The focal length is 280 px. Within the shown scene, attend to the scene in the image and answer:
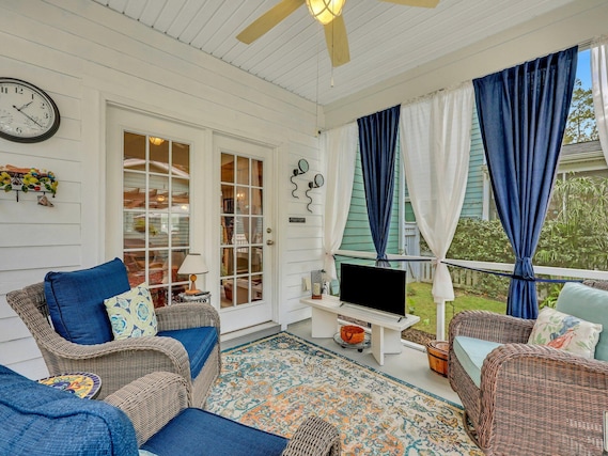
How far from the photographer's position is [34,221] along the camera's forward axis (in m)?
1.93

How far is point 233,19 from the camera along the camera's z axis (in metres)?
2.37

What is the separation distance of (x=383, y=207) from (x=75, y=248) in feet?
9.47

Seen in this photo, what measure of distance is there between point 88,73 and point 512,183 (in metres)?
3.47

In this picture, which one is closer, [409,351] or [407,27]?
[407,27]

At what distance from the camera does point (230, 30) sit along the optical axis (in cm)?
250

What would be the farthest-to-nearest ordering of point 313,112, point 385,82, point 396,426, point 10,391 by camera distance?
point 313,112, point 385,82, point 396,426, point 10,391

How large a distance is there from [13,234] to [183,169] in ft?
4.43

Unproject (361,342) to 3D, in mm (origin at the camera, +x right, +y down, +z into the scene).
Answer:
(605, 1202, 2964)

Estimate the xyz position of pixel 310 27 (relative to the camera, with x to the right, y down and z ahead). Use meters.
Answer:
(0.05, -1.75, 2.45)

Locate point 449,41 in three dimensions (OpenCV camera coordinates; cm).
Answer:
(133, -171, 259)

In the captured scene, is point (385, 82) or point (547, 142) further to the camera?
point (385, 82)

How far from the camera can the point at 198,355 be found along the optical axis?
171 cm

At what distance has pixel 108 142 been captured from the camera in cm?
235

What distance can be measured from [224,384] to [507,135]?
3.06 m

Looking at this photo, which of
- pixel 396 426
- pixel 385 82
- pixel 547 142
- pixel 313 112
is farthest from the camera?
pixel 313 112

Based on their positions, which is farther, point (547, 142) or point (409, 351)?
point (409, 351)

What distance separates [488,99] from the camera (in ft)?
7.99

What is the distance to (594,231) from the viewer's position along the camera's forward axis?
2190 mm

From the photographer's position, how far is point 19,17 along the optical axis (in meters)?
1.89

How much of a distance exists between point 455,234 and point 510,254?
0.47 m

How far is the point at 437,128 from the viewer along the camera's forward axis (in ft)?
9.05

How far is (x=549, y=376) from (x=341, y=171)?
9.41 ft
